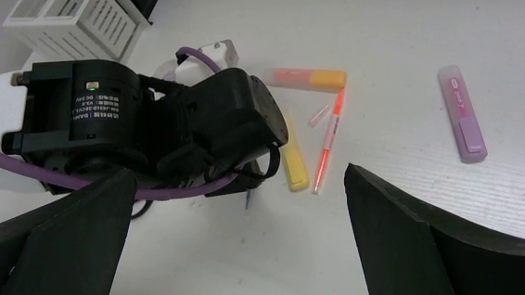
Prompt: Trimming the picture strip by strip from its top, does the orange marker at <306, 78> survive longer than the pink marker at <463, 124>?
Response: no

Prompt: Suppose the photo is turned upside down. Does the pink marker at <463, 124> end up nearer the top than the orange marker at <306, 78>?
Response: yes

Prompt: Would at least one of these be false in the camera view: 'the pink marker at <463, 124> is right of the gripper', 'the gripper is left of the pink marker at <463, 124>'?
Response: no

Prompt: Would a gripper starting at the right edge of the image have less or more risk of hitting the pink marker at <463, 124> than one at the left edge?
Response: more

